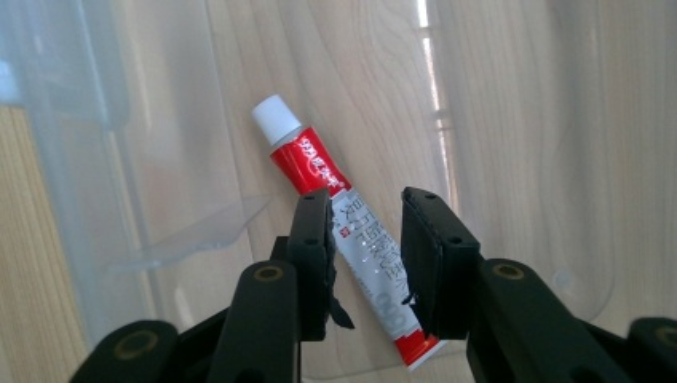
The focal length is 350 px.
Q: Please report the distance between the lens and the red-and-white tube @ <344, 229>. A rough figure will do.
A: 14 centimetres
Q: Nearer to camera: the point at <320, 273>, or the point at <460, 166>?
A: the point at <320, 273>
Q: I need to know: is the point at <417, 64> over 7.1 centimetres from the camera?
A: yep
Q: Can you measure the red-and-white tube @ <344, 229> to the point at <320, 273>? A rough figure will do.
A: 7 centimetres
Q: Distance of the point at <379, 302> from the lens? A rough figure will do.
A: 15 centimetres
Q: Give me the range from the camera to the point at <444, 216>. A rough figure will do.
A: 8 centimetres
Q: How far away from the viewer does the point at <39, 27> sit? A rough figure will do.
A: 14 centimetres
